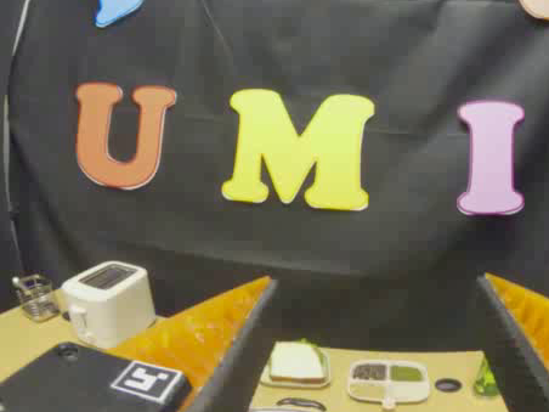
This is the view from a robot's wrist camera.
**How far away from the viewer does the toaster at 108,300 sit? Reply in plain English.**
Depth: 74.1 cm.

**Which is nearer to us in this shot, the surface at 207,159 or the surface at 69,306? Reply in plain English.**
Looks like the surface at 69,306.

**Range to the surface at 188,170? Reply in plain English.**
Depth: 96.9 cm.

**distance camera the surface at 354,130
Reply in plain English.**
Somewhere near 91.1 cm.

**Distance from the toaster at 108,300 to the surface at 328,164? Reply in plain English.**
About 61.8 cm, straight-line.

**How far does the camera sit from the surface at 471,408? Reply in plain English.**
It's 58.7 cm away.

